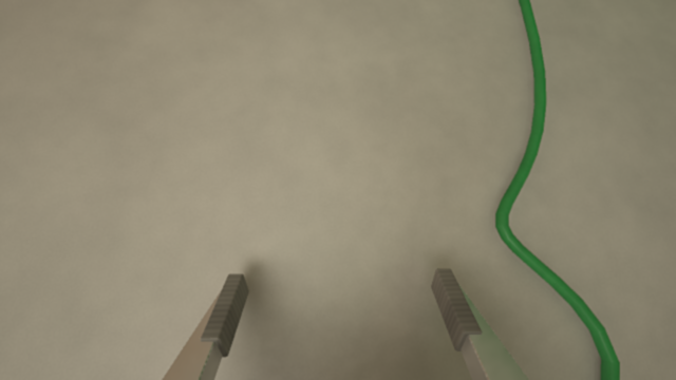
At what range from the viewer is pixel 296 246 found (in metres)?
0.12

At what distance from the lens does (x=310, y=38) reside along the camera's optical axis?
0.16 metres

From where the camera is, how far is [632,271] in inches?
5.14

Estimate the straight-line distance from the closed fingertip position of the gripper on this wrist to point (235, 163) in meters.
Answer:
0.08

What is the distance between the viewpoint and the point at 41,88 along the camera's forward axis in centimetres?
14.0

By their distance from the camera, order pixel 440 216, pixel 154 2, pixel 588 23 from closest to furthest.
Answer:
1. pixel 440 216
2. pixel 154 2
3. pixel 588 23

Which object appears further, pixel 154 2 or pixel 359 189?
pixel 154 2

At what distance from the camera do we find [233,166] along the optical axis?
0.438ft

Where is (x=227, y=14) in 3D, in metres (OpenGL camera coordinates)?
(-0.073, 0.117, -0.166)

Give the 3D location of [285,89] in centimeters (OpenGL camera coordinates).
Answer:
(-3.2, 6.1, -15.1)

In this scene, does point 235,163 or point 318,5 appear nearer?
point 235,163

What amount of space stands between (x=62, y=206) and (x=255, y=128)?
9.9 cm

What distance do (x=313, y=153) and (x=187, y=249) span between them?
0.08 metres

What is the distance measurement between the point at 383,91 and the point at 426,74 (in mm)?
32

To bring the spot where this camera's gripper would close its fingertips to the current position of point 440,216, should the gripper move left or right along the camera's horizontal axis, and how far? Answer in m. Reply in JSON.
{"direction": "right", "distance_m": 0.054}

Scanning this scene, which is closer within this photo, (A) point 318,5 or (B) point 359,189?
(B) point 359,189

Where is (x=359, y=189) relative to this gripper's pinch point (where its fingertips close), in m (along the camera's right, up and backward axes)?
(0.011, 0.040, -0.024)

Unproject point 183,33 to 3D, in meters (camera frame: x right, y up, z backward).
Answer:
(-0.098, 0.100, -0.158)

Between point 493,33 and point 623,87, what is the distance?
93 millimetres

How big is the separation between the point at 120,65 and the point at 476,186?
21.9 centimetres

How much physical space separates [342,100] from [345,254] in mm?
90

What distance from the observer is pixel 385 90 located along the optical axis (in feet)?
0.51

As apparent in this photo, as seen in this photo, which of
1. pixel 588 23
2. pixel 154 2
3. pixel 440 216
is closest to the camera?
pixel 440 216

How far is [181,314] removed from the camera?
0.11 m

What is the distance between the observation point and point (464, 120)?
0.15 m

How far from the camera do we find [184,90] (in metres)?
0.15
